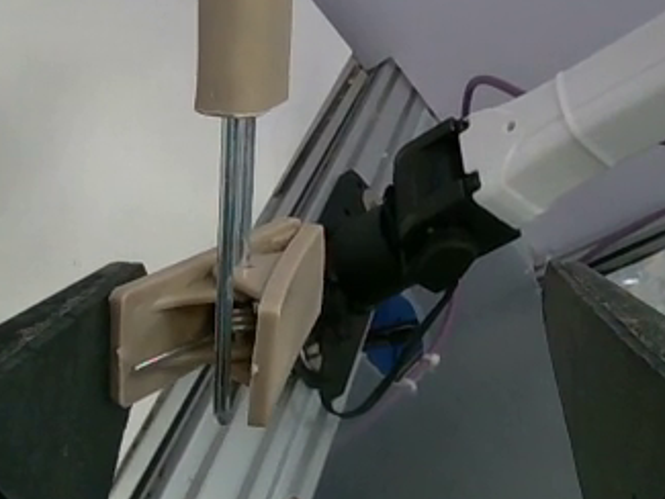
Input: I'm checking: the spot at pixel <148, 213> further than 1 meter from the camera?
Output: No
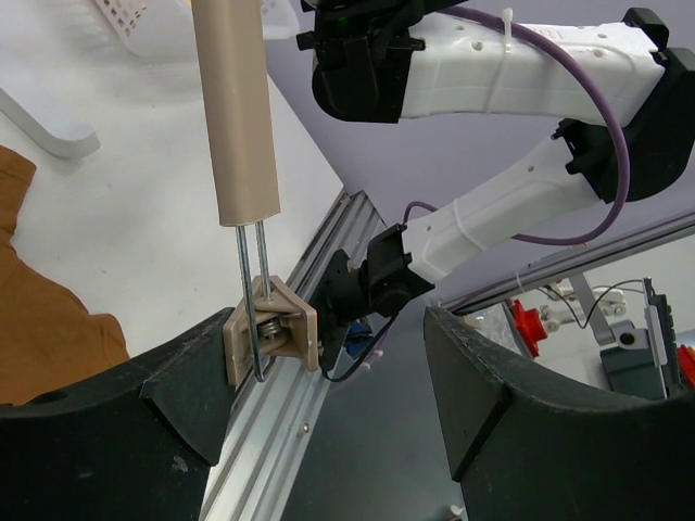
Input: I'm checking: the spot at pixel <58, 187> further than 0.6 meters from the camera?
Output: No
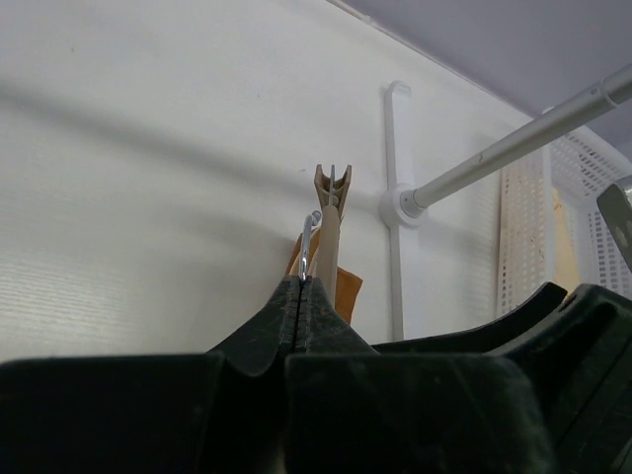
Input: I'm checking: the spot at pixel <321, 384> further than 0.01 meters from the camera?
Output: Yes
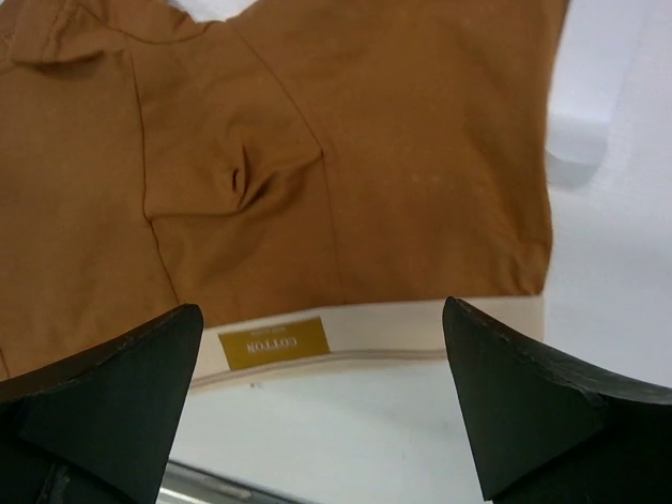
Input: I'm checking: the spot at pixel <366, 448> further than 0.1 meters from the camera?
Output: Yes
